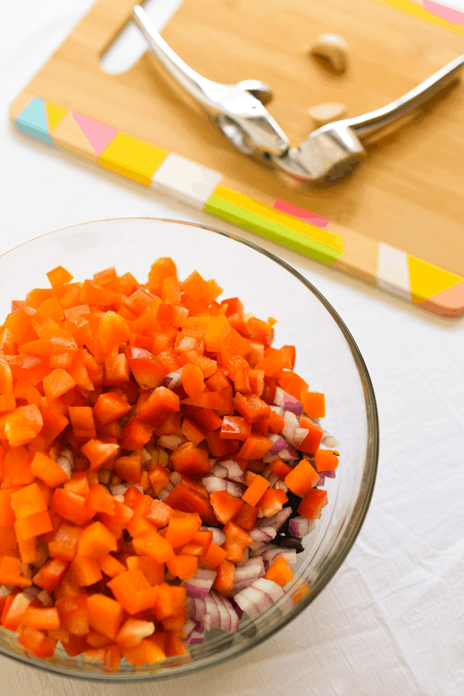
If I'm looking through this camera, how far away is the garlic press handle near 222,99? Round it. 46 centimeters.
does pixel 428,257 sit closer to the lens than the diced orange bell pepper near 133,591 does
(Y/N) N.
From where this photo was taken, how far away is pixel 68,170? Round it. 48 centimeters.
